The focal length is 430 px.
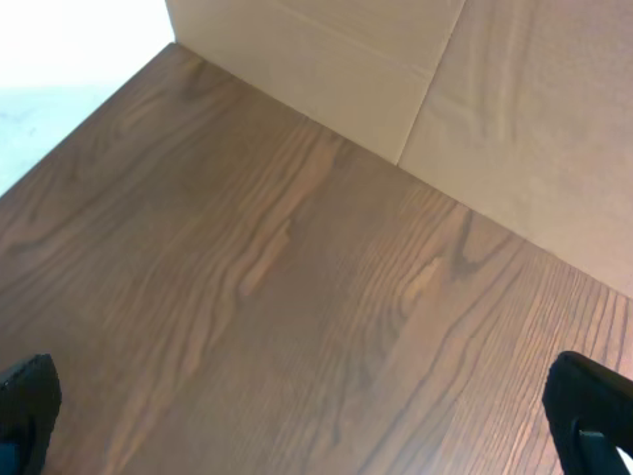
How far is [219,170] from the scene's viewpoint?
59.8 centimetres

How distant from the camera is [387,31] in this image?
435 millimetres

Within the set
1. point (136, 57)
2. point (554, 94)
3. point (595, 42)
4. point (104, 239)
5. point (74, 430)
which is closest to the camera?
point (595, 42)

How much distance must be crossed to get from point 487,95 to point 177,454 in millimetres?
495

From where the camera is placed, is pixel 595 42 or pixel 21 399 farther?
pixel 595 42

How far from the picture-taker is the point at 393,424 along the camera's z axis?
483 mm

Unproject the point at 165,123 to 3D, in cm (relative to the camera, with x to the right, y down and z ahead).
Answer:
(-22.2, -16.8, 62.5)

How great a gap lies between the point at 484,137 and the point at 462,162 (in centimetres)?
5.7

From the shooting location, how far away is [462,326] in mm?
531

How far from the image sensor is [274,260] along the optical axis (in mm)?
550

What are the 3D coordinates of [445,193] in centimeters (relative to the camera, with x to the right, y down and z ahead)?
(17.8, -6.1, 59.5)

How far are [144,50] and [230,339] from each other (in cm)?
46.3

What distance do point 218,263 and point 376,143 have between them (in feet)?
0.880

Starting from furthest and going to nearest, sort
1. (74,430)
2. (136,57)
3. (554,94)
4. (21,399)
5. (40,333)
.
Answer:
(136,57)
(40,333)
(74,430)
(554,94)
(21,399)

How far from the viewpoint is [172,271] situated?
53.8 centimetres

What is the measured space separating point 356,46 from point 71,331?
0.468m

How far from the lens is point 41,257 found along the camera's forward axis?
536 millimetres

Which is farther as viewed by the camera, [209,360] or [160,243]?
[160,243]

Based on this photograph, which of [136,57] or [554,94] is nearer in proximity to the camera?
[554,94]

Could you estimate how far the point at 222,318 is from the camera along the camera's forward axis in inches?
20.37

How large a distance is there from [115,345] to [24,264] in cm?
16.4

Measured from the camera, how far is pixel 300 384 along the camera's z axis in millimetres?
493

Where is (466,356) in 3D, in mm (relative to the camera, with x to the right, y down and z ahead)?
(180, 144, 517)
